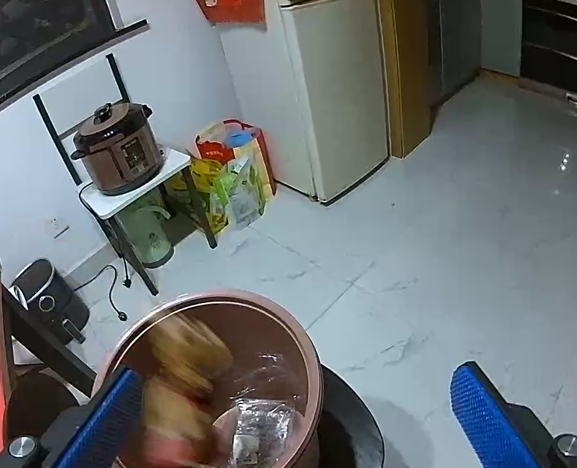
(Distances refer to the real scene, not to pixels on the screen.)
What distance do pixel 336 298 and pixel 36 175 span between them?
125.3 centimetres

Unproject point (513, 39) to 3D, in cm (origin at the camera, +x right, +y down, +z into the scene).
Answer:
(158.5, -142.0, 212.7)

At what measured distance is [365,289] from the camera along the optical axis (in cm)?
127.7

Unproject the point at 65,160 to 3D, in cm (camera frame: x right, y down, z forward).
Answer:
(-89.9, -31.0, 134.2)

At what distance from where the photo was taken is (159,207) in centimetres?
151.6

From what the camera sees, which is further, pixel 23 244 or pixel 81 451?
pixel 23 244

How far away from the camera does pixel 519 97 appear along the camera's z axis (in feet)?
7.223

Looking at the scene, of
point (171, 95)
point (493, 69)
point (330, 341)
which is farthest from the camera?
point (493, 69)

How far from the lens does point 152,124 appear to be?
157.1 cm

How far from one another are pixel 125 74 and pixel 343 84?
88.3 centimetres

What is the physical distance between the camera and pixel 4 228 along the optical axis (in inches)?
48.67

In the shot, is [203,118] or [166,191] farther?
[203,118]

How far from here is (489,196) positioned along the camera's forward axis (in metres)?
1.509

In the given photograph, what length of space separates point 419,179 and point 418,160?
0.165 metres

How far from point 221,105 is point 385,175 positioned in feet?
2.804

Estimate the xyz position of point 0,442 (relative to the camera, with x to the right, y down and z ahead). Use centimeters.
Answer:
(-33.2, 23.1, 29.5)

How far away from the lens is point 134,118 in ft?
3.763

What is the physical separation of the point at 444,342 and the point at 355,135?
3.038ft

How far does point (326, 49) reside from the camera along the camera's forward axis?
1.268 m

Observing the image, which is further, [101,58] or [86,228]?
[86,228]

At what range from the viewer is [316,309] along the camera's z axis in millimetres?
1256

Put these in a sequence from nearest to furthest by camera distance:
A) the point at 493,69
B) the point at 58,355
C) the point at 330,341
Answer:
the point at 58,355 → the point at 330,341 → the point at 493,69

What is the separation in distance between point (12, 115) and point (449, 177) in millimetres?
1869
